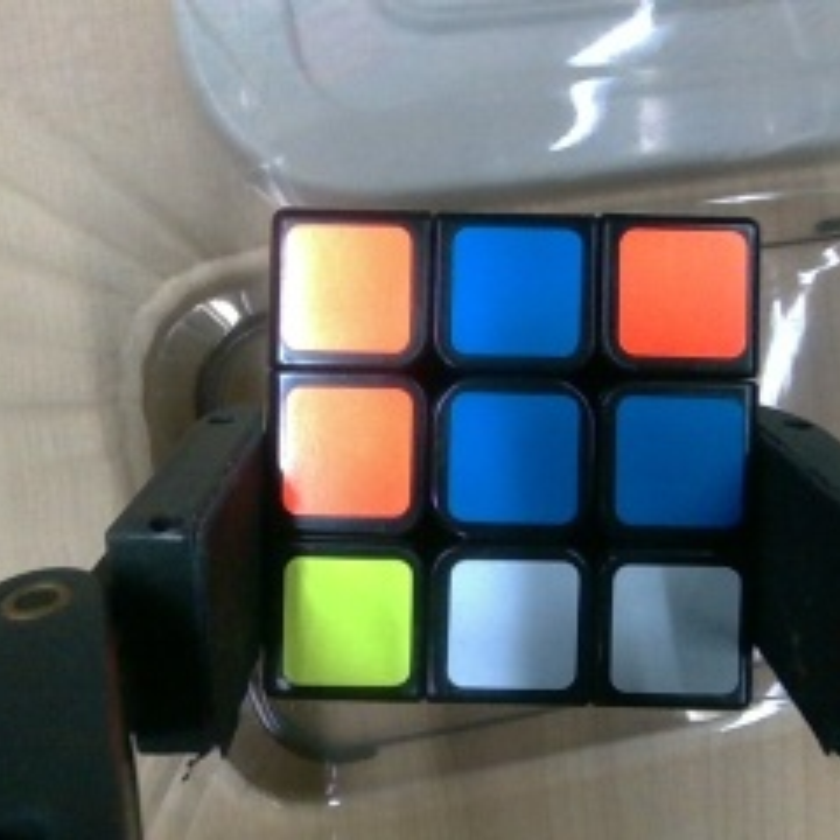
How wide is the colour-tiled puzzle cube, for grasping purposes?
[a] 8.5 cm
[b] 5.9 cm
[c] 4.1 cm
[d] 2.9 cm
b
